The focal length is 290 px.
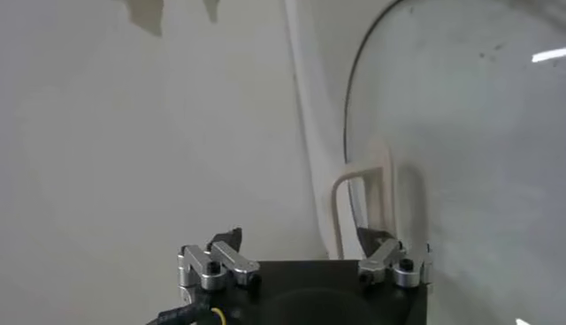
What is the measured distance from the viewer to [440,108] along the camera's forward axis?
0.574 ft

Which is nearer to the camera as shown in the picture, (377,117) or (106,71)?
(377,117)

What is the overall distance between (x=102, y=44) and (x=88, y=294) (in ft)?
1.629

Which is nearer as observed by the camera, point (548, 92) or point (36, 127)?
point (548, 92)

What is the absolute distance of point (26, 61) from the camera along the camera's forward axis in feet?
1.691

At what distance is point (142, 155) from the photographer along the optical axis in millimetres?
566

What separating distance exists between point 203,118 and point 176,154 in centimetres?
8.9

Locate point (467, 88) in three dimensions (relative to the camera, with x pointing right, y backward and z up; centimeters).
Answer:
(9.6, -15.2, 4.0)

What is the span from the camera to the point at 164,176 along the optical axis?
57.7cm

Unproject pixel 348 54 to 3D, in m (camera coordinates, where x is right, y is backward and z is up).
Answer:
(0.064, -0.295, 0.113)

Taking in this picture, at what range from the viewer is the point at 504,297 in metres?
0.152

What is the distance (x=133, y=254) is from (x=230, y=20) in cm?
50.5

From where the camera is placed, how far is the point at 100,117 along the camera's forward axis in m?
0.544

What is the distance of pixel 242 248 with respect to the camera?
2.042 feet

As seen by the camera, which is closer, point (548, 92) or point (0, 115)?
point (548, 92)

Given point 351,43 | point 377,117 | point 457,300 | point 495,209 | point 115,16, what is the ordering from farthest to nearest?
point 115,16 > point 351,43 > point 377,117 > point 457,300 > point 495,209

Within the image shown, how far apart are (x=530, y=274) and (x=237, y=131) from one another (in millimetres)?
513

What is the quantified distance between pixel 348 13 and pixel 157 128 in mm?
427

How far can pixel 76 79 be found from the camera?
53.0 cm

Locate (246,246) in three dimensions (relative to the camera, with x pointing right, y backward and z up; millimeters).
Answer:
(-85, -622, -175)

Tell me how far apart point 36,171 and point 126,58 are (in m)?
0.275

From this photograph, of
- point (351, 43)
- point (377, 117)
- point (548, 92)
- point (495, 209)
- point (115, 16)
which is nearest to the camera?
point (548, 92)

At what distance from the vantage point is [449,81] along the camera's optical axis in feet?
0.536
